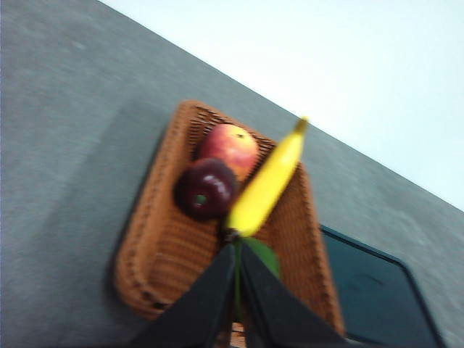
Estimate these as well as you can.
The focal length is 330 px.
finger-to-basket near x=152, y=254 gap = 178 mm
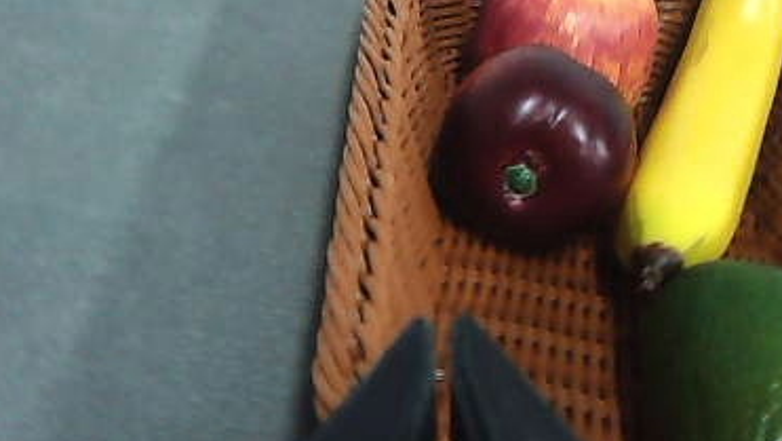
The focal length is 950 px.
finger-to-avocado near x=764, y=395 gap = 130 mm
